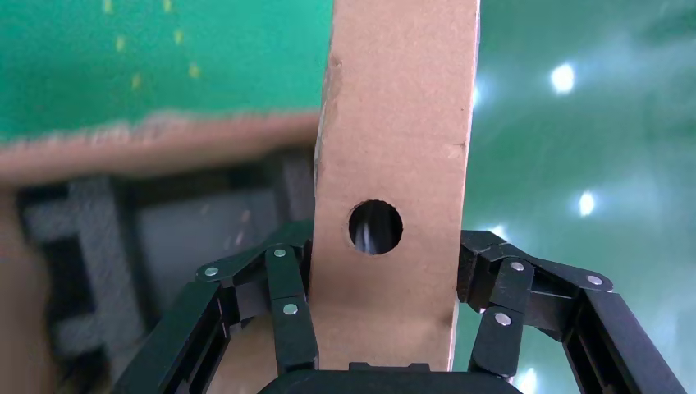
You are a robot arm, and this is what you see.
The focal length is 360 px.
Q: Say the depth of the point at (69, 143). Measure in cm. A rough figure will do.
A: Looks like 29 centimetres.
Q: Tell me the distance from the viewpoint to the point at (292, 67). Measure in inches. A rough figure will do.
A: The camera is 23 inches from the point at (292, 67).
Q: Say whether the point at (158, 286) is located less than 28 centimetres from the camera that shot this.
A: Nope.
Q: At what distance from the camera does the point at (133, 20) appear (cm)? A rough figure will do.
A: 50 centimetres or so.
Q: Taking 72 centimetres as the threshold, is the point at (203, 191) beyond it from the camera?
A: Nope.
